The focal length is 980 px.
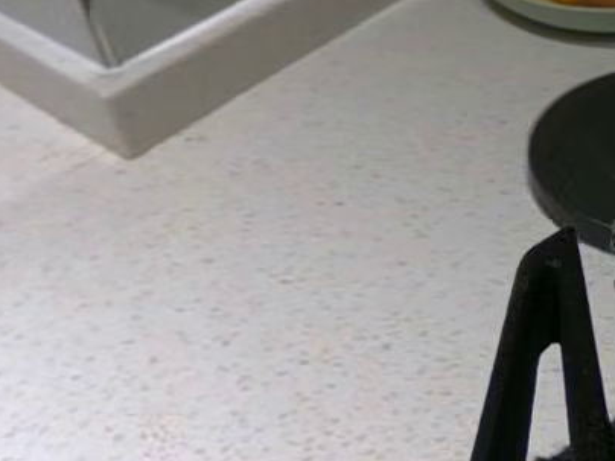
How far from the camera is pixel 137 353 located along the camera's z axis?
452mm

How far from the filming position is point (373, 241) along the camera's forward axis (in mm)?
475

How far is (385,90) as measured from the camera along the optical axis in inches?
22.48

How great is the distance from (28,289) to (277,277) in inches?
4.68

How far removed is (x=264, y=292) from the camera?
1.520 ft

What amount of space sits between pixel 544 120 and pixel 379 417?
0.628 ft

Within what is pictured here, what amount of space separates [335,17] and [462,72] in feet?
0.309

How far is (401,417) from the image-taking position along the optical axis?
39.0 centimetres

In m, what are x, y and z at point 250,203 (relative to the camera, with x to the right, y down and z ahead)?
(-0.026, -0.013, 0.517)

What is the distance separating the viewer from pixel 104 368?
1.475 ft

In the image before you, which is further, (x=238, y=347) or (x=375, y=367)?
(x=238, y=347)

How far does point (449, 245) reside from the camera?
1.515 feet

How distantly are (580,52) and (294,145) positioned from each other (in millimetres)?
176

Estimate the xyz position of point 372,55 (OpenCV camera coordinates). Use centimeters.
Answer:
(4.0, -10.5, 60.3)

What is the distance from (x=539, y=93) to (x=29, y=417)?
30.5 cm

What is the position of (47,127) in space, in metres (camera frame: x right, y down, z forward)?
(-0.142, -0.057, 0.606)

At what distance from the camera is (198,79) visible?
0.574 m

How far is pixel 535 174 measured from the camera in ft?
1.540

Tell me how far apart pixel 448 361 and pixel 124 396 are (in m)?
0.136
